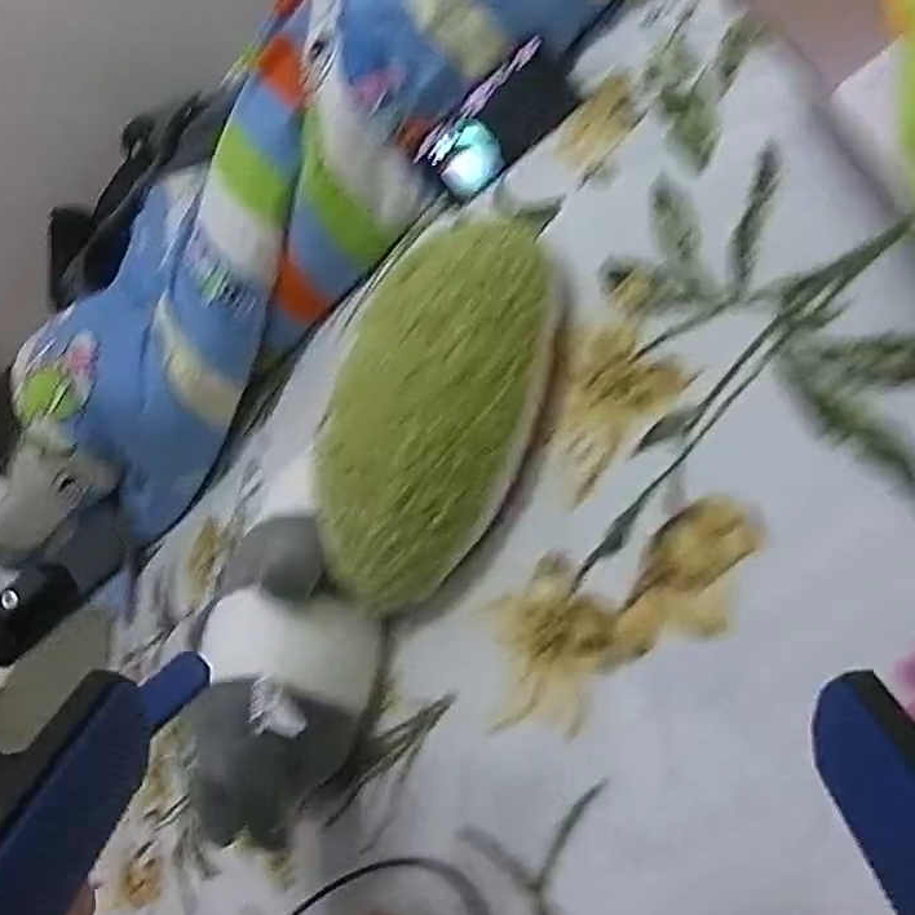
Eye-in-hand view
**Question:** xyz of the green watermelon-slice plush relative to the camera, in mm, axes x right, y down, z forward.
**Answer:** (-23, -23, 403)

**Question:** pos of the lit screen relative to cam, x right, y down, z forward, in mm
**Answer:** (-5, -266, 644)

